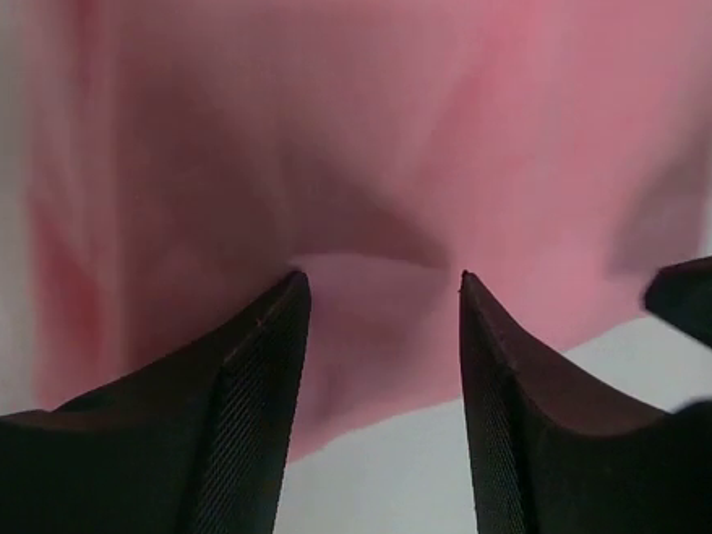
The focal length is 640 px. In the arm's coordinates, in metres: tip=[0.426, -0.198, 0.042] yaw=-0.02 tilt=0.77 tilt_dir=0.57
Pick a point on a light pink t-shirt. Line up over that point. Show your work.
Light pink t-shirt: pixel (422, 30)
Spot straight below the gripper: (344, 259)
Gap right in the image ≈ 0.023 m
Gap up in the image ≈ 0.053 m
Image right, in the arm's axes = (cos(yaw), sin(yaw)) = (cos(-0.02), sin(-0.02)) = (1.000, -0.020)
Image up, in the arm's axes = (-sin(yaw), cos(yaw)) = (0.020, 1.000)
Move = gap right * image right + gap up * image up = 0.023 * (1.000, -0.020) + 0.053 * (0.020, 1.000) = (0.024, 0.053) m
Goal = tip + move = (0.426, -0.198) + (0.024, 0.053) = (0.450, -0.145) m
Length of the move = sqrt(0.024^2 + 0.053^2) = 0.058 m
Lined up already (within 0.02 m)? 0.058 >= 0.02, so no
